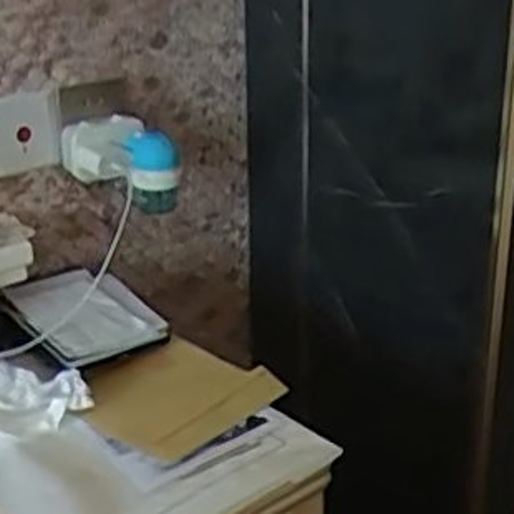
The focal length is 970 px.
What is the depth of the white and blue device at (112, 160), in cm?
105.2
